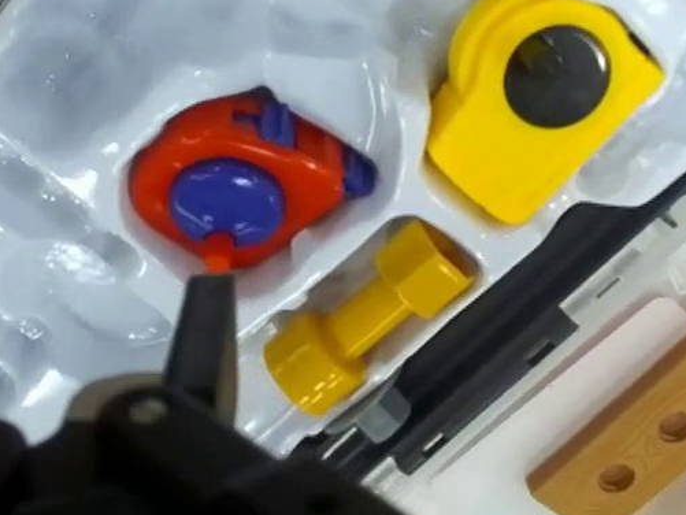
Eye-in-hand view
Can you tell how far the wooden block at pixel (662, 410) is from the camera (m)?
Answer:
Looks like 0.367 metres.
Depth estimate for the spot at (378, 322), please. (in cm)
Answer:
Roughly 30.0 centimetres from the viewpoint.
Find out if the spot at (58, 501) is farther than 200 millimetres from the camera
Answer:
no
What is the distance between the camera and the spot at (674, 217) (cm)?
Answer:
I'd estimate 30.9 centimetres.
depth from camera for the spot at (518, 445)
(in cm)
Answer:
38.1 centimetres from the camera.
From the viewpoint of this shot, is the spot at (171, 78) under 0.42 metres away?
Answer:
yes
